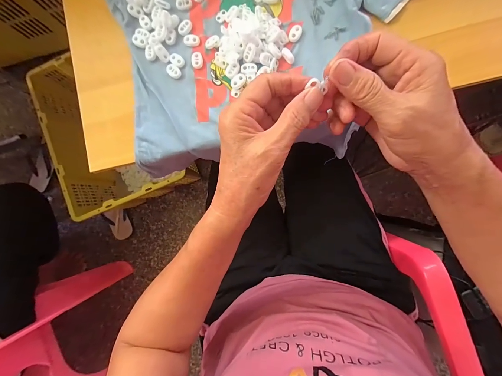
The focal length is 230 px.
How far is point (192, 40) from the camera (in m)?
0.322
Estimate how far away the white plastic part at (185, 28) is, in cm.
32.6
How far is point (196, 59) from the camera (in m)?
0.320
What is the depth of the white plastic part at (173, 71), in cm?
32.5
